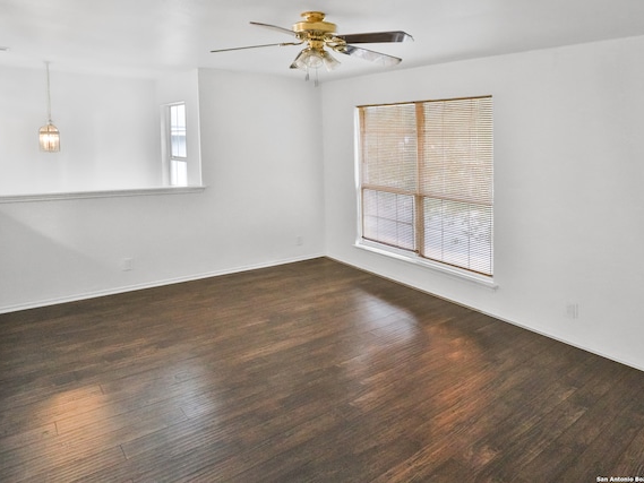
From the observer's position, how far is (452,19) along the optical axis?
2.93m

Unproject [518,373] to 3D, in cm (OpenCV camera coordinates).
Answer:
(131, 88, 331)

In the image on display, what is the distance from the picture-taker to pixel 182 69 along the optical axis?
17.7ft

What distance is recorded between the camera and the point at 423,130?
16.1 feet

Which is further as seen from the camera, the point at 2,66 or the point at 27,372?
the point at 2,66

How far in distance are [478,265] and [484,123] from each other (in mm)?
1262

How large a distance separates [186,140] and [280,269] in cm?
187

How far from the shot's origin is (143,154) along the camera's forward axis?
22.4ft

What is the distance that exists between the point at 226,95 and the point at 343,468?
4.35 meters

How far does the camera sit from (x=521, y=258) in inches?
162

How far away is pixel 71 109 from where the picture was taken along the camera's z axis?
244 inches

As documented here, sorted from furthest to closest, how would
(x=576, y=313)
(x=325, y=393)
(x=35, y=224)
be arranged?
(x=35, y=224) > (x=576, y=313) > (x=325, y=393)

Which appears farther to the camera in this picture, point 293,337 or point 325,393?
point 293,337

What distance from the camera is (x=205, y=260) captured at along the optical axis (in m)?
5.80

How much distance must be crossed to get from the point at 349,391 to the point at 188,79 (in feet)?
13.4

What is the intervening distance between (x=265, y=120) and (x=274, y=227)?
129 cm

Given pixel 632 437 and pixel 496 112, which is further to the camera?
pixel 496 112

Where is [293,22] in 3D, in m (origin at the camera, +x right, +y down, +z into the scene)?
(-0.17, -1.34, 3.05)

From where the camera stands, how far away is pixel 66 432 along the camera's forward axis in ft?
8.95

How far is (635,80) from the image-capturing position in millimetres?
3215

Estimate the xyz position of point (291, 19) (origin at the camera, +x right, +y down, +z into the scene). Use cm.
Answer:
(-18, -133, 300)

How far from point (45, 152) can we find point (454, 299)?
5.04 m

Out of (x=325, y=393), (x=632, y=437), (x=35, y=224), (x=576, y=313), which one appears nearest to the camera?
(x=632, y=437)
